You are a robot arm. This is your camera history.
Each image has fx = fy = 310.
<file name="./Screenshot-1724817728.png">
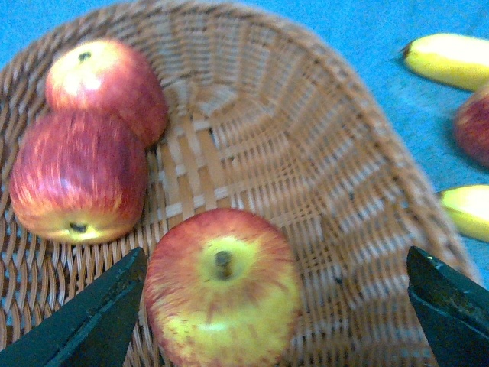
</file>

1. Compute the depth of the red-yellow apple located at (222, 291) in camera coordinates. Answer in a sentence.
It's 4.7 inches away.
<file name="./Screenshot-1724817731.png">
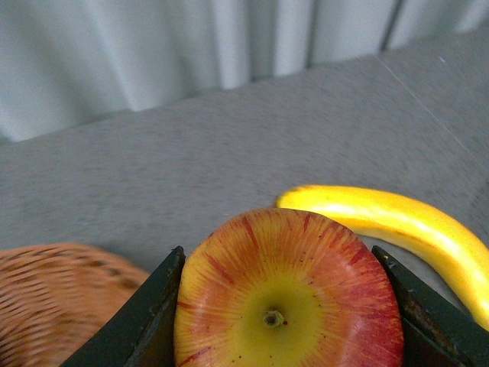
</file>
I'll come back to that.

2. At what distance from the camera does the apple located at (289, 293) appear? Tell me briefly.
Roughly 3.0 inches.
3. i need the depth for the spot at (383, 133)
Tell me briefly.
Roughly 13.4 inches.
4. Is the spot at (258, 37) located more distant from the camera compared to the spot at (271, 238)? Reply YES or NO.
YES
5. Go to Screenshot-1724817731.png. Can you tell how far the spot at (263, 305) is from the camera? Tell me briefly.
Roughly 3.0 inches from the viewpoint.
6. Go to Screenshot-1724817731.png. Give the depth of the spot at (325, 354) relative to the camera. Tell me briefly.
2.7 inches from the camera.
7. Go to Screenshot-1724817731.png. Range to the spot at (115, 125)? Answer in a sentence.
That's 14.3 inches.
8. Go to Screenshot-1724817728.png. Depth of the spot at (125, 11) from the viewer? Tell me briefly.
About 8.9 inches.
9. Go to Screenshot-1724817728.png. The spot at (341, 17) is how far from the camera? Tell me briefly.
Roughly 13.9 inches.
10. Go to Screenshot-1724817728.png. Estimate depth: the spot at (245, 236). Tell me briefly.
Roughly 5.3 inches from the viewpoint.
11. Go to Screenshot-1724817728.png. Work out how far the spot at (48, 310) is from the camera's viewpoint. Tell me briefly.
6.6 inches from the camera.
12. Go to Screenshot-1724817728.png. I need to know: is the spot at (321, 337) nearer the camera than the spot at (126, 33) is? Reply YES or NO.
YES
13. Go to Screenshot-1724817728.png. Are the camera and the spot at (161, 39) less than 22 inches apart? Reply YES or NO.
YES
